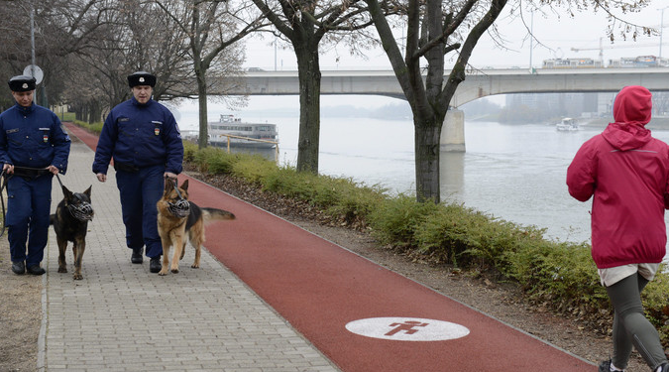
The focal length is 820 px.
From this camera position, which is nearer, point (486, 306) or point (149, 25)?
point (486, 306)

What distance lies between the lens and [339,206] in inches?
585

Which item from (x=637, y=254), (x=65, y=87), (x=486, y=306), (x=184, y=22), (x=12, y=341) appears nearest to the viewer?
(x=637, y=254)

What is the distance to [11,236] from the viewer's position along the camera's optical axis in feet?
28.6

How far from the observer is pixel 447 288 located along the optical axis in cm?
944

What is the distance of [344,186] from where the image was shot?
54.0 ft

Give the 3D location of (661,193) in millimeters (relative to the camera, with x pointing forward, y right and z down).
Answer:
(5144, 2042, 49)

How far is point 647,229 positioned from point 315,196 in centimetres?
1152

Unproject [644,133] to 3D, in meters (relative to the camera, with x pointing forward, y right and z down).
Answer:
(5.10, 1.92, -0.33)

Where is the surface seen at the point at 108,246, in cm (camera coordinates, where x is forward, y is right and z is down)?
(1128, -311, 83)

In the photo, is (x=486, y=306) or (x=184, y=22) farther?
(x=184, y=22)

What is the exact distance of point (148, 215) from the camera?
29.5 feet

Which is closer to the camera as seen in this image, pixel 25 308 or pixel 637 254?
pixel 637 254

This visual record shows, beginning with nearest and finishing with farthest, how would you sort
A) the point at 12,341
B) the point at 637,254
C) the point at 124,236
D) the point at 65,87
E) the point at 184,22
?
the point at 637,254
the point at 12,341
the point at 124,236
the point at 184,22
the point at 65,87

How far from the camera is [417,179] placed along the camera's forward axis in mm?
13560

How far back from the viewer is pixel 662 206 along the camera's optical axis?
16.9ft

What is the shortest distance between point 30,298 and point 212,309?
1.86 meters

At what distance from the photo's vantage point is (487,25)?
12754mm

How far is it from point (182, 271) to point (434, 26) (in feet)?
20.5

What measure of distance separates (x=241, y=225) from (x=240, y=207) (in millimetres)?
3034

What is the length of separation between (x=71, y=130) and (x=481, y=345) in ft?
256

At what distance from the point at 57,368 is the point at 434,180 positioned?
343 inches

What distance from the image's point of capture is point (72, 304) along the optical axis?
299 inches
